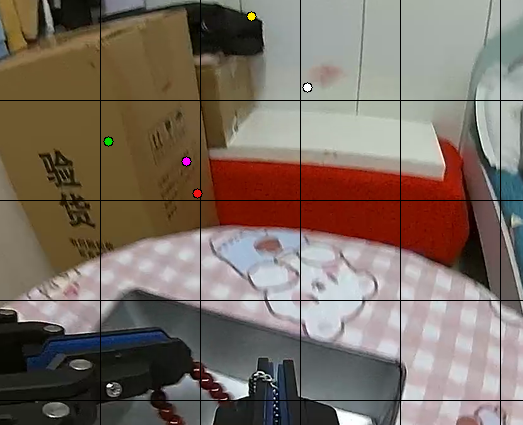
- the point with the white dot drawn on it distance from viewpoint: 129.0 centimeters
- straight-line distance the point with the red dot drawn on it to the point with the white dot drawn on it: 56.3 centimeters
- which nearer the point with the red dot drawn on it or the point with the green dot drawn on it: the point with the green dot drawn on it
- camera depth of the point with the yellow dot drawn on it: 105.6 centimeters
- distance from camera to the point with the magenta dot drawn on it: 94.3 centimeters
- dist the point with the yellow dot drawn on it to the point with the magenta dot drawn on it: 49.5 centimeters
